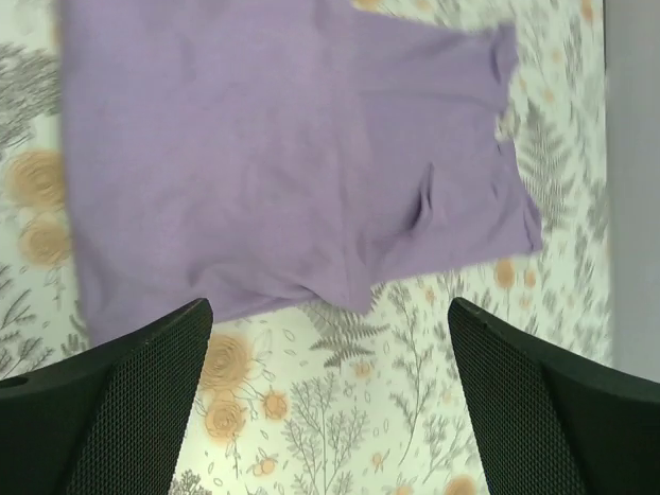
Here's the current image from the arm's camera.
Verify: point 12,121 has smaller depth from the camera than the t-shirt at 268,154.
Yes
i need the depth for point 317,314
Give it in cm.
34.1
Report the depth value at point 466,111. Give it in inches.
16.9
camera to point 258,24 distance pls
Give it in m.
0.344
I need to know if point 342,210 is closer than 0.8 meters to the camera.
Yes
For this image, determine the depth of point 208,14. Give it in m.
0.327
